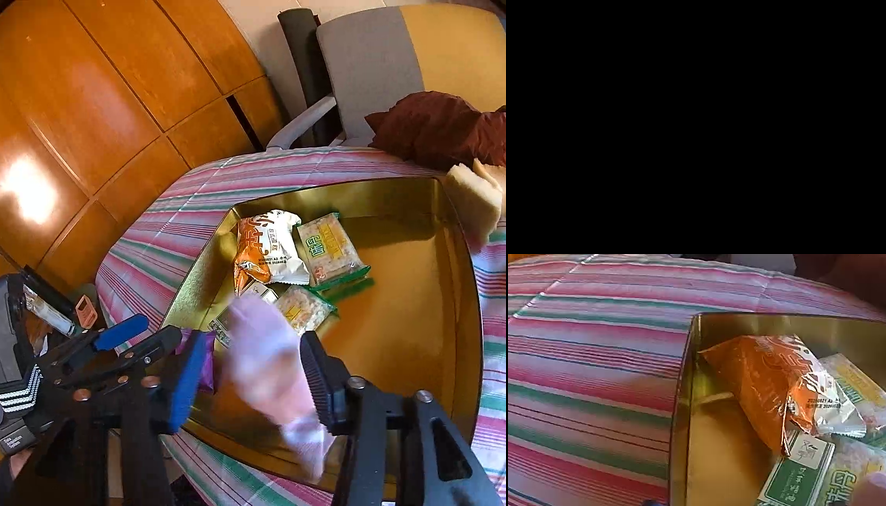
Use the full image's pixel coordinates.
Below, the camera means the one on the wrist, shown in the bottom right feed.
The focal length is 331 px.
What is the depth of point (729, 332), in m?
0.288
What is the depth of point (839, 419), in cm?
23.0
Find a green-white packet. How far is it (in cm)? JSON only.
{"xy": [796, 478], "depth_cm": 19.2}
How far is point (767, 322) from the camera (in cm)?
28.8
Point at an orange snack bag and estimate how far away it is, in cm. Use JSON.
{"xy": [766, 381], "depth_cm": 21.9}
